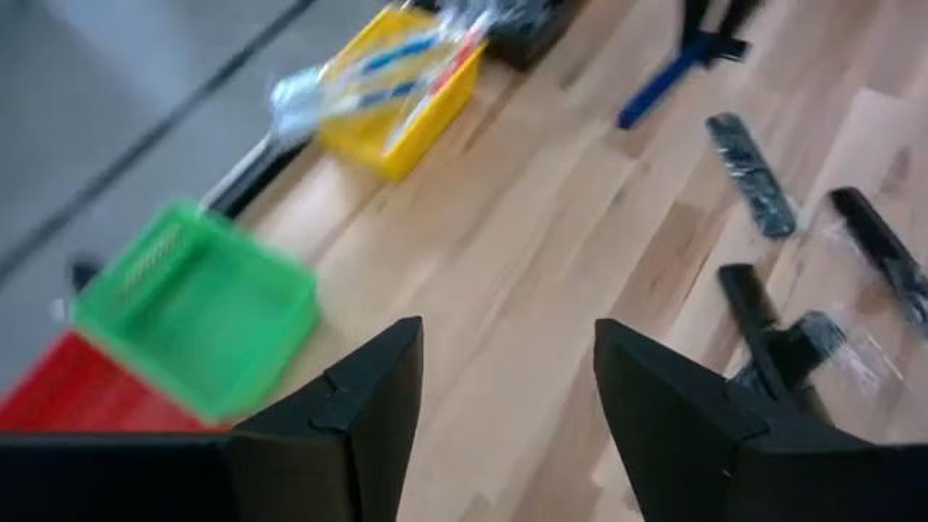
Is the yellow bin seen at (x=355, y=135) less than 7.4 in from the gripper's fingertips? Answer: No
